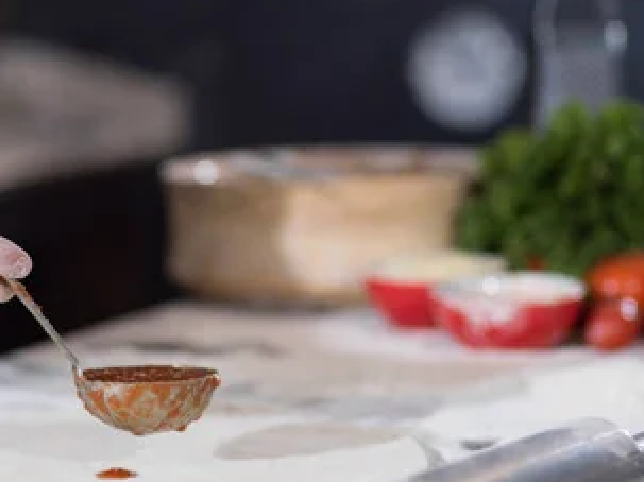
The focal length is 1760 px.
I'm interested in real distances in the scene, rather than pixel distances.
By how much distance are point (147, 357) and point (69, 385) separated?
0.49ft

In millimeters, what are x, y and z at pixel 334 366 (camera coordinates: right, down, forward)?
(13, 127, 1798)

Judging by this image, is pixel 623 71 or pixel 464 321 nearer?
pixel 464 321

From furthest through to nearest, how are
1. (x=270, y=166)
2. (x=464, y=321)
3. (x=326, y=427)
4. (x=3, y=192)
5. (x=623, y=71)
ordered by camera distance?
(x=623, y=71)
(x=3, y=192)
(x=270, y=166)
(x=464, y=321)
(x=326, y=427)

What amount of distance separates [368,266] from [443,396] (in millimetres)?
454

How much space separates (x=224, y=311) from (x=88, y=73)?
2.85 m

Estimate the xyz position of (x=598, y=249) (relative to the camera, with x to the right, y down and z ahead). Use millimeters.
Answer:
(312, 9, 2001)

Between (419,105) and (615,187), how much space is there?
2534 mm

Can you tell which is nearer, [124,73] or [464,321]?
[464,321]

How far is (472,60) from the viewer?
444 centimetres

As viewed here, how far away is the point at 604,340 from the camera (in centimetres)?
189

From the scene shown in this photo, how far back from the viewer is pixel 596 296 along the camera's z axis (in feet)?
6.43

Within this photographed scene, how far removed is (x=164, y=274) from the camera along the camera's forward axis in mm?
4119

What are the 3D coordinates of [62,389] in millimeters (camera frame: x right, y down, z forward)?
(-249, 143, 1691)

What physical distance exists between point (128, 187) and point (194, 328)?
2008 mm

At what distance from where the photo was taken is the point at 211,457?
1359mm

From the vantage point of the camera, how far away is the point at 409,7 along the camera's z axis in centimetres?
448

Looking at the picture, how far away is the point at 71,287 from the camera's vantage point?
3714 mm

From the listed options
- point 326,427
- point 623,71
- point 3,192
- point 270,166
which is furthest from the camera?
point 623,71

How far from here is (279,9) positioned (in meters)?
4.65

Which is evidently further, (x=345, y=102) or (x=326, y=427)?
(x=345, y=102)

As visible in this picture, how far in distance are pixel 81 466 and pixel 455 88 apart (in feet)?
10.6

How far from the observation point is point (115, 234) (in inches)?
154
